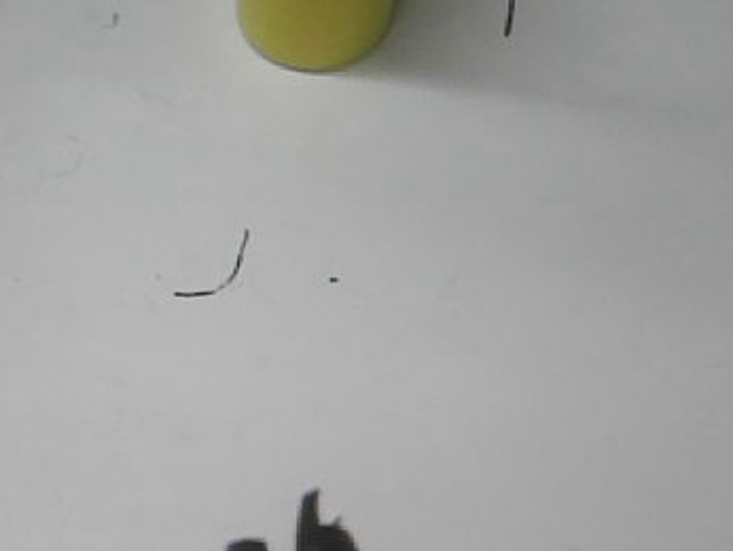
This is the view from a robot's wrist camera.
Estimate the real-world distance between the surface at (242, 30) and the surface at (428, 516). Round it. Answer in a sentence.
Answer:
Taking depth into account, the surface at (242, 30) and the surface at (428, 516) are 0.20 m apart.
Can you tell how far the surface at (626, 47) is from the camera? Round it. Answer in a sentence.
Answer:
The surface at (626, 47) is at a depth of 0.43 m.
Please compute the straight-line distance between the surface at (626, 47) and the surface at (354, 81). Round it. Answer in a sentence.
Answer:
The estimated distance from the surface at (354, 81) to the surface at (626, 47) is 0.11 m.
i need the depth for the surface at (134, 477)
Round it. Answer in a sentence.
Answer:
The range from the camera to the surface at (134, 477) is 0.33 m.
